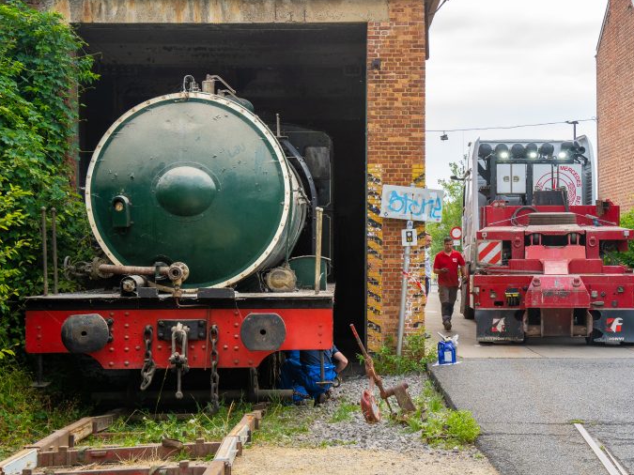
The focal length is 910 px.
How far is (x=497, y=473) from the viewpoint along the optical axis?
6.13 meters

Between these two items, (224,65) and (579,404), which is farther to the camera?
(224,65)

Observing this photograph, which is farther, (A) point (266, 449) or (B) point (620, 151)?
(B) point (620, 151)

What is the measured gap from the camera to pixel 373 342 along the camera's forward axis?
36.4ft

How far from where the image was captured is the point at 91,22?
10.9m

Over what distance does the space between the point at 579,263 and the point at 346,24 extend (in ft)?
16.1

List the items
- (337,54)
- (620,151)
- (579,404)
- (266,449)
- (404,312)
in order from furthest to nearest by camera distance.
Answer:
1. (620,151)
2. (337,54)
3. (404,312)
4. (579,404)
5. (266,449)

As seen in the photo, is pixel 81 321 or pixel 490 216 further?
pixel 490 216

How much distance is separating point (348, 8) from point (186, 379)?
4.93m

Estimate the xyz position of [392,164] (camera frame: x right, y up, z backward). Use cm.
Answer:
(91, 88, -1100)

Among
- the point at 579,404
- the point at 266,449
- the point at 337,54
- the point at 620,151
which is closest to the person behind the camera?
the point at 266,449

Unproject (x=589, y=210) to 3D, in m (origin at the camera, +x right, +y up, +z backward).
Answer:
(4.57, 0.45, -15.13)

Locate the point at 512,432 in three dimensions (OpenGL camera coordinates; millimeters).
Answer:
(1574, -1570, -7339)

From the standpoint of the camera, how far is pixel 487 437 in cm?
716

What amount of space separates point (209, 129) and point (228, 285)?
1340 mm

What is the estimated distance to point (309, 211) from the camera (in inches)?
385

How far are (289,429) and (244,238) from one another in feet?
5.32

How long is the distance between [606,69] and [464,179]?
13861mm

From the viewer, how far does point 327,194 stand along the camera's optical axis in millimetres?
10309

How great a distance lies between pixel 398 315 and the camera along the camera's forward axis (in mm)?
11123

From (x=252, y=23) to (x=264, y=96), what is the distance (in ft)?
14.4

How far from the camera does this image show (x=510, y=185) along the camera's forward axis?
1684cm

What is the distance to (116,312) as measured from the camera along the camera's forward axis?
743 centimetres
